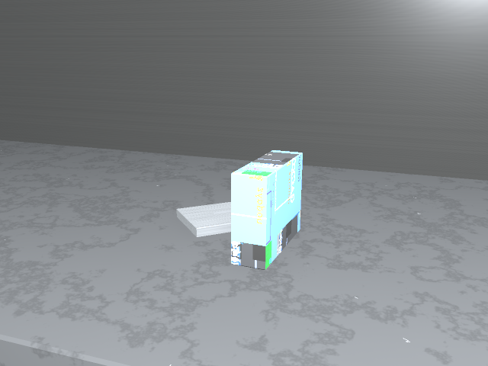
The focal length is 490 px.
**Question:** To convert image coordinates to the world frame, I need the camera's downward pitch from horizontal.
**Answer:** 15°.

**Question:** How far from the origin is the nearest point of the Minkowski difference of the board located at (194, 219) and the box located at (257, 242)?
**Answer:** 9 millimetres.

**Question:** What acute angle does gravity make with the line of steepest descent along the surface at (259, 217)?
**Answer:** 0°.

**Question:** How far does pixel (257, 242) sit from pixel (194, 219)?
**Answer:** 108 millimetres.

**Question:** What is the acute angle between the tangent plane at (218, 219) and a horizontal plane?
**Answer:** 0°.

